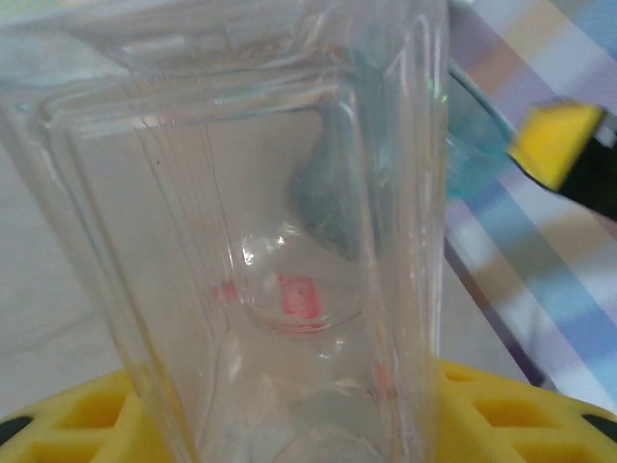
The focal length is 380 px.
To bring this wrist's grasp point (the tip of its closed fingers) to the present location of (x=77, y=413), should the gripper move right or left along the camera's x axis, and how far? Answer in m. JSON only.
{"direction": "left", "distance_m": 0.041}

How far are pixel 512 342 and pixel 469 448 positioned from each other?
88.7 centimetres

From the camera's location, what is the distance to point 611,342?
2.231 feet

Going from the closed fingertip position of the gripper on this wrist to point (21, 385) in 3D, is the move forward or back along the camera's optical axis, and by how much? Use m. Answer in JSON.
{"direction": "forward", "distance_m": 0.249}

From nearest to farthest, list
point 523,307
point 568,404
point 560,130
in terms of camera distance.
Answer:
point 568,404 → point 560,130 → point 523,307

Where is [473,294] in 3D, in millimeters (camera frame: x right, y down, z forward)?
(390, 141, 859)

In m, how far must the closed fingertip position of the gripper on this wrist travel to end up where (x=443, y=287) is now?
0.726

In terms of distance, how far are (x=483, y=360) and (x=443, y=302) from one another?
12.3 cm

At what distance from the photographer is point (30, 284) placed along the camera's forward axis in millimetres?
392

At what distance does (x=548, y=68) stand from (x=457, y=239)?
380 mm

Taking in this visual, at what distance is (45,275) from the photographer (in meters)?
0.404

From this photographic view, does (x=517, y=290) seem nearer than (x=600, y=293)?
No

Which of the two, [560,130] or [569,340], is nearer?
[560,130]

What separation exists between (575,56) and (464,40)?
216 mm

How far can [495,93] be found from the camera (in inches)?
30.35

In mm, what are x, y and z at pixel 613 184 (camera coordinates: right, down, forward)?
(207, -32, 250)

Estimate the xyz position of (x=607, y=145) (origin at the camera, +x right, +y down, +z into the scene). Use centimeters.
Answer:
(20.5, -5.9, 25.2)

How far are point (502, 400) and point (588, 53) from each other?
81.9 cm

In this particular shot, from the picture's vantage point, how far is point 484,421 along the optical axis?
62 mm

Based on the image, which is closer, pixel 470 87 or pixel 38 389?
pixel 38 389

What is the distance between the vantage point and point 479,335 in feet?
2.392

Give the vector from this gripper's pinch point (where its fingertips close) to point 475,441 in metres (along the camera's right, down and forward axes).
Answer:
(0.025, -0.004, -0.036)

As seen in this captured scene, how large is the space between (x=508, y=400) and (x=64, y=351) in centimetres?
42.0

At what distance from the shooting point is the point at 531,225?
2.472ft

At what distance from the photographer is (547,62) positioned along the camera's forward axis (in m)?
0.699

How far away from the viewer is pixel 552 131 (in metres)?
0.241

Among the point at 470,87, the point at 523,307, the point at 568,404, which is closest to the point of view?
the point at 568,404
